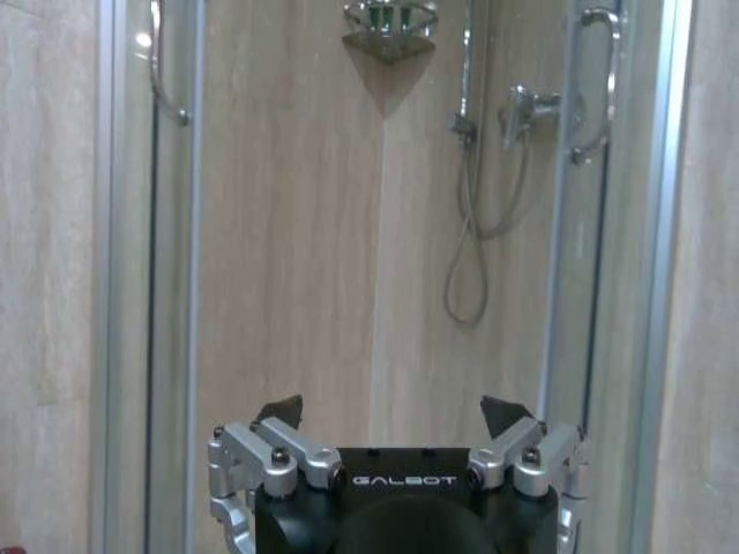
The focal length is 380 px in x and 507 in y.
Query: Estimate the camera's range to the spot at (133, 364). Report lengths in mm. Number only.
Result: 861
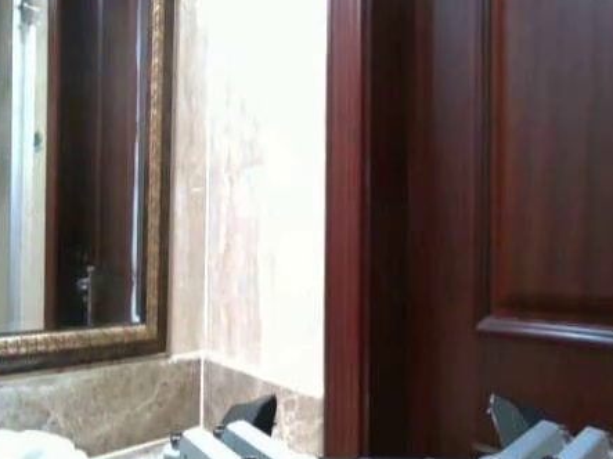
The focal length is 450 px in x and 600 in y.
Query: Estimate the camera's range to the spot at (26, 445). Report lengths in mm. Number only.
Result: 605
